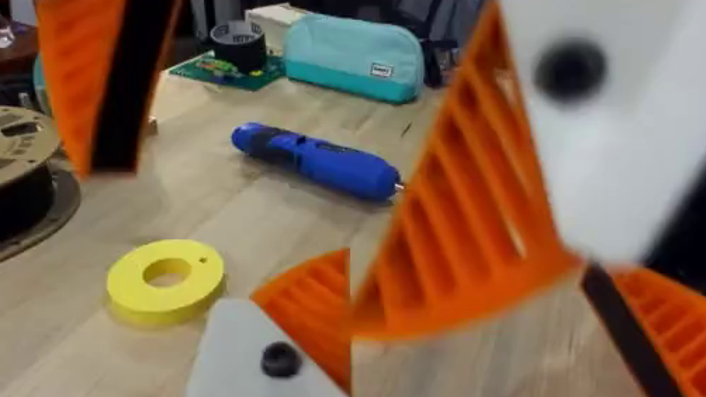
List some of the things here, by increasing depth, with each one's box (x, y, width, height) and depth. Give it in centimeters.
1. yellow tape roll: [107, 239, 118, 89]; 37.6 cm
2. blue electric screwdriver: [232, 122, 170, 78]; 51.1 cm
3. teal pencil case: [284, 14, 141, 89]; 74.2 cm
4. black tape roll: [210, 21, 57, 52]; 77.5 cm
5. green circuit board: [169, 51, 115, 41]; 81.4 cm
6. white cardboard box: [245, 3, 64, 52]; 92.2 cm

